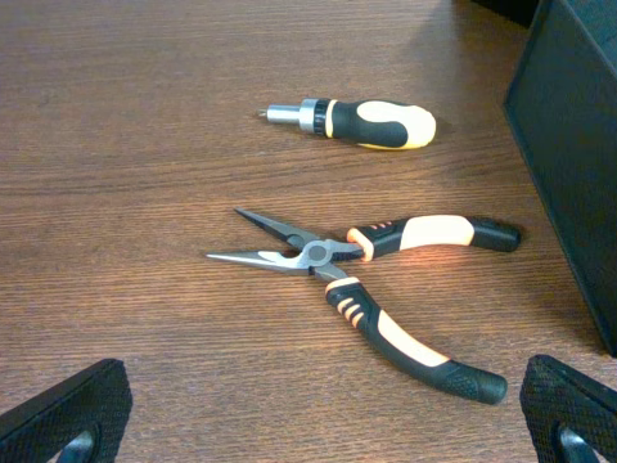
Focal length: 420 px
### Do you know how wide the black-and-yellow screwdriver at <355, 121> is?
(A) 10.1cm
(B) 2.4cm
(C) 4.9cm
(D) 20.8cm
B

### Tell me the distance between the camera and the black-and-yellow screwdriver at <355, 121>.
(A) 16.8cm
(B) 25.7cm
B

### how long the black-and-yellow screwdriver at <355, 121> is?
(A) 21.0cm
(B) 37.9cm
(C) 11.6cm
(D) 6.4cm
C

